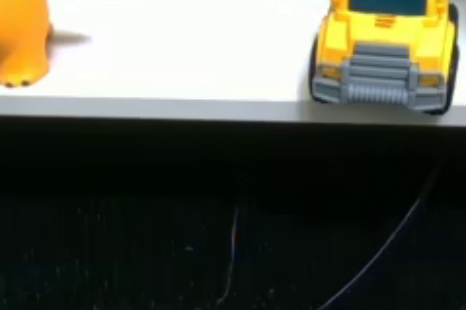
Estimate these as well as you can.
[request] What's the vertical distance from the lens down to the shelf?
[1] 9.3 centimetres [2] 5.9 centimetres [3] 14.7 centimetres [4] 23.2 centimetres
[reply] 3
